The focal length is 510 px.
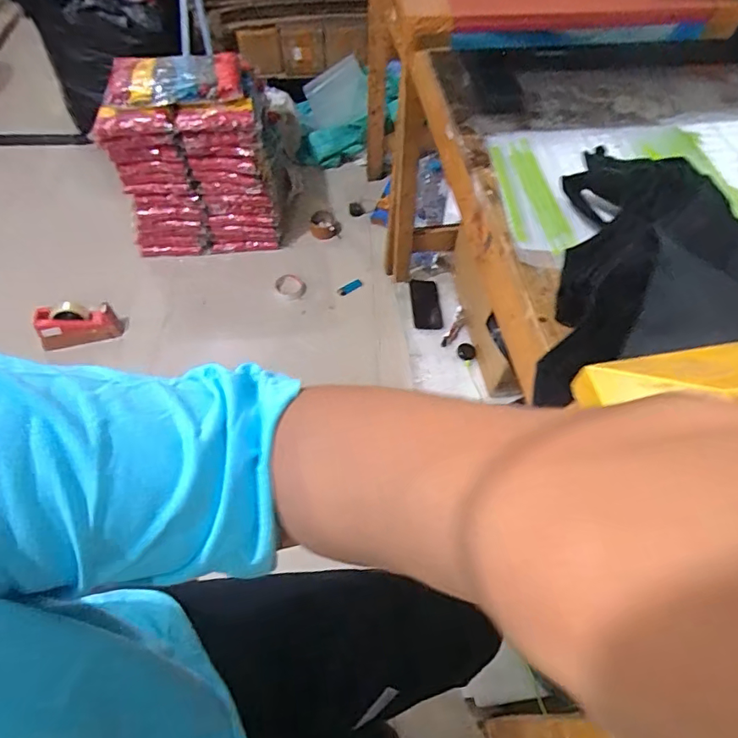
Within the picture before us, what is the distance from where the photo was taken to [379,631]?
556 millimetres

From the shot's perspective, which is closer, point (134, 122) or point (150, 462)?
point (150, 462)

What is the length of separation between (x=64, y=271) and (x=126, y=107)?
0.636 metres

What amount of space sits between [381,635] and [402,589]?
5.2cm

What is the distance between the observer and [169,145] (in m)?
1.220

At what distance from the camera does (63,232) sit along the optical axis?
1.533 meters

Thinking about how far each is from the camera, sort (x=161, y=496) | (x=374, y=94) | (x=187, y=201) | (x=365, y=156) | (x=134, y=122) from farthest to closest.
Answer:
(x=365, y=156) → (x=374, y=94) → (x=187, y=201) → (x=134, y=122) → (x=161, y=496)

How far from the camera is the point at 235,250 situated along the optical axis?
152.8 centimetres

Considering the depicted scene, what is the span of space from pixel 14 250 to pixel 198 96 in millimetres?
851

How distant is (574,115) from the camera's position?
68.2 centimetres

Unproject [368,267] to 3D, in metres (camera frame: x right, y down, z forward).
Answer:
(-0.001, -0.317, 1.585)

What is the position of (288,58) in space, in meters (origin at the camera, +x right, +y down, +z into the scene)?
(-0.279, -1.070, 1.745)

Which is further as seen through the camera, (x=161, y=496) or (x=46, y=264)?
(x=46, y=264)

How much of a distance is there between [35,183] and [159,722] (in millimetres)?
1666

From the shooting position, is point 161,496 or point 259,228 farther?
point 259,228

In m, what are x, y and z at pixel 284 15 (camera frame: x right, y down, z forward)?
(-0.266, -1.114, 1.594)

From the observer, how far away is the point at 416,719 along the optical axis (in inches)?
36.64

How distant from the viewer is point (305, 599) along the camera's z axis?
1.921 ft

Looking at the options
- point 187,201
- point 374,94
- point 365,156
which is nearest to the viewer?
point 187,201

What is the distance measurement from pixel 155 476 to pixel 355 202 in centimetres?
159.6

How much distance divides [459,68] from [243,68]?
0.824 metres

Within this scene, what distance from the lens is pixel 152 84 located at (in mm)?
1148

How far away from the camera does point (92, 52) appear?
145.4 cm
